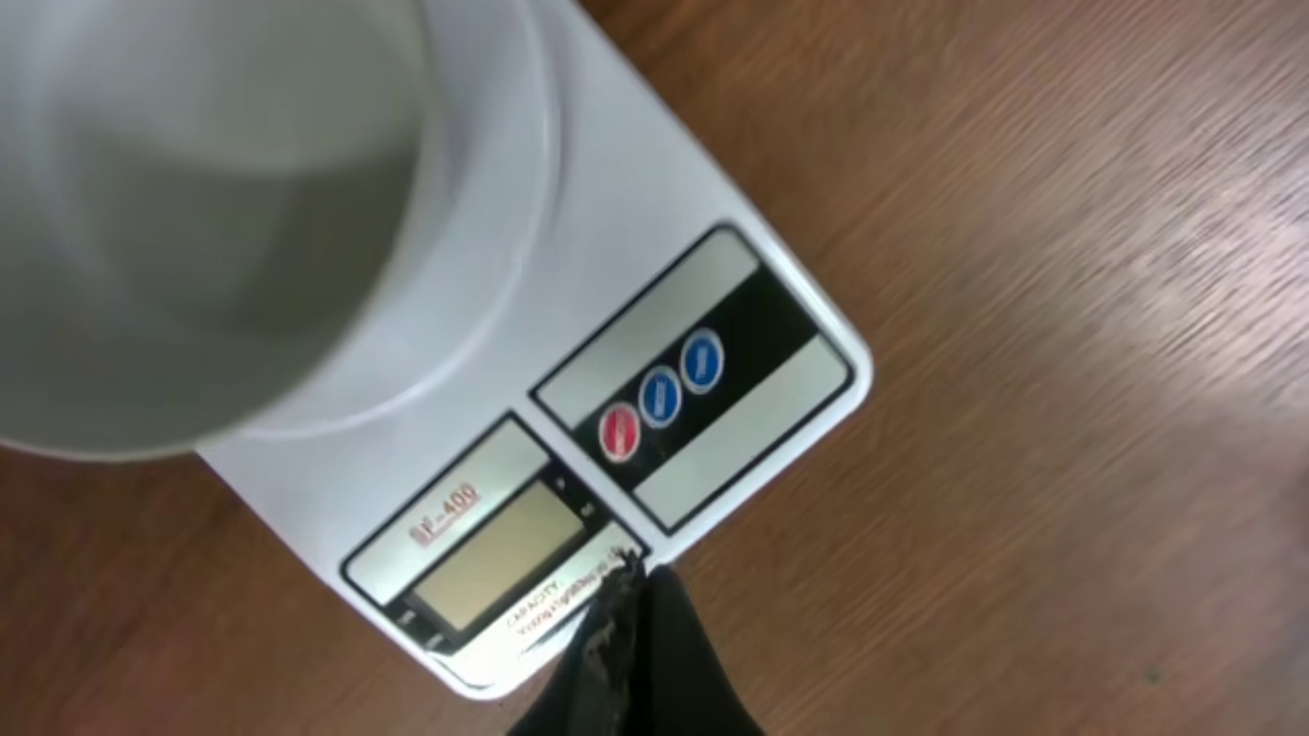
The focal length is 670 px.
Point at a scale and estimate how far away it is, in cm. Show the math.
Position in the image: (561, 428)
Edge pixels: (271, 526), (703, 153)
Size in pixels = √((703 − 271)² + (526 − 153)²) = 571 px
Physical size ≈ 15.2 cm
Depth = focal length × physical size / size in pixels = 670 × 15.2 / 571 = 17.8 cm
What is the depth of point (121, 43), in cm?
14.5
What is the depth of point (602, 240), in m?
0.167
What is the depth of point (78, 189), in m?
0.150
